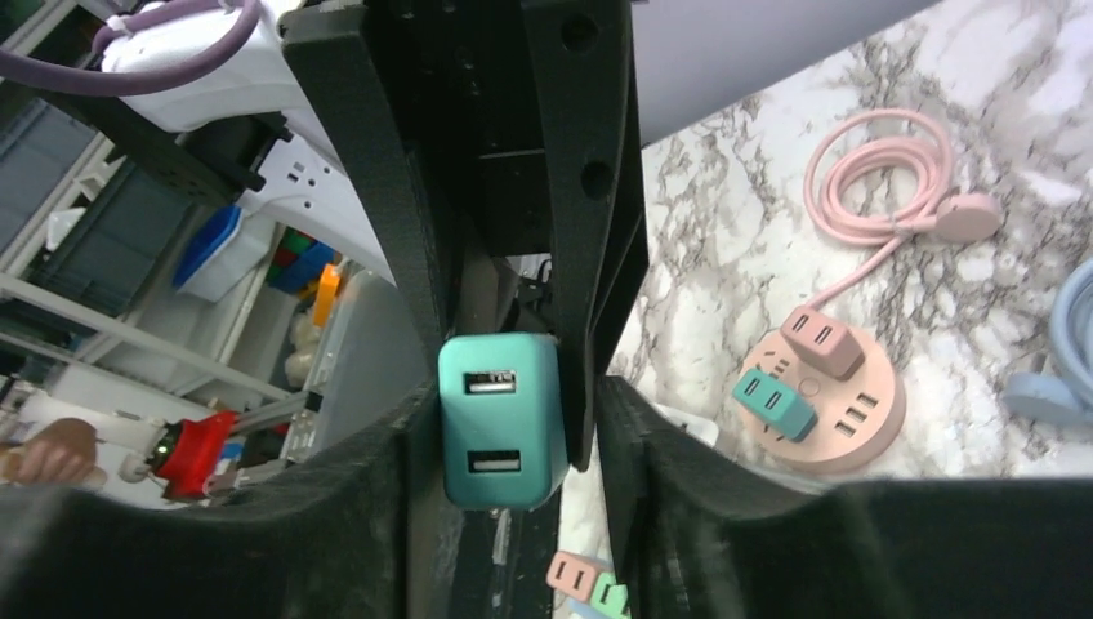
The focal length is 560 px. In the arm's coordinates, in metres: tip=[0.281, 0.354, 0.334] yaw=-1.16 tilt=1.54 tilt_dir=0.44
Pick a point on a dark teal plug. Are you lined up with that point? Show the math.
Dark teal plug: pixel (764, 393)
Where the gripper would land if lowered straight down: (525, 382)
Error right in the image ≈ 0.004 m
Error up in the image ≈ 0.103 m
Image right, in the arm's axes = (cos(yaw), sin(yaw)) = (cos(-1.16), sin(-1.16)) = (0.399, -0.917)
Image up, in the arm's axes = (-sin(yaw), cos(yaw)) = (0.917, 0.399)
Move = error right × image right + error up × image up = 0.004 × (0.399, -0.917) + 0.103 × (0.917, 0.399) = (0.096, 0.037) m
New position = tip + move = (0.281, 0.354) + (0.096, 0.037) = (0.377, 0.391) m
Length of the move = √(0.096² + 0.037²) = 0.103 m
Lined up (within 0.02 m)? 0.103 ≥ 0.02, so no
